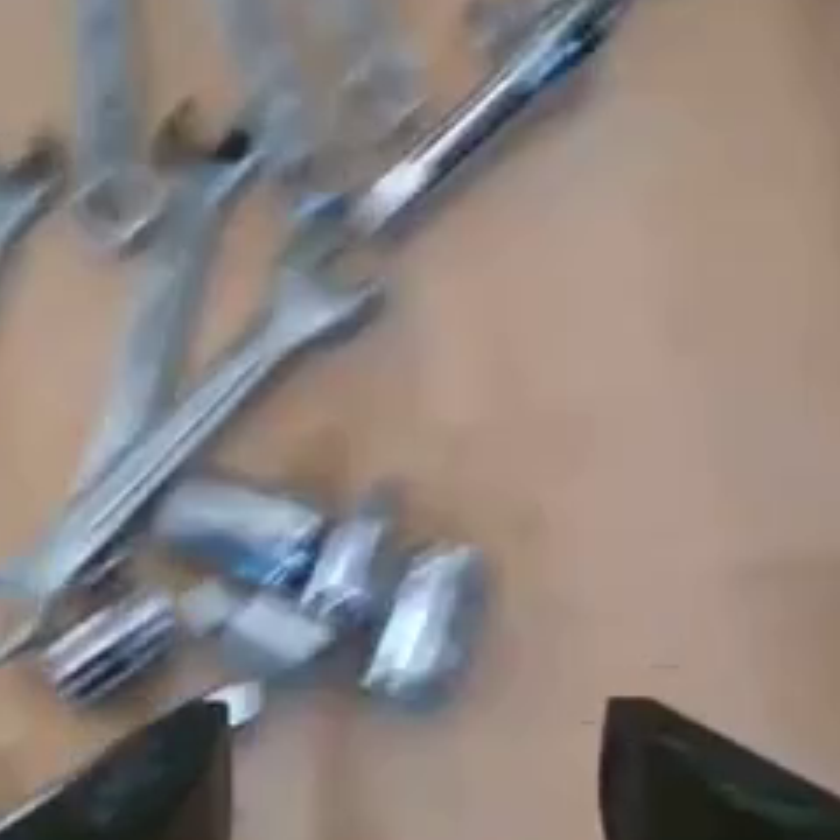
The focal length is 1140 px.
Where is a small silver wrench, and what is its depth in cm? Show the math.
Pixel: (320, 306)
Edge pixels: (7, 601), (339, 269)
Span in pixels = √((339 − 7)² + (601 − 269)²) = 470 px
Actual span ≈ 9.3 cm
Depth = focal length × actual span ÷ span in pixels = 1140 × 9.3 ÷ 470 = 22.6 cm
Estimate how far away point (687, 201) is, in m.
0.241
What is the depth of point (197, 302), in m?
0.230
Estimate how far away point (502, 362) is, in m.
0.228
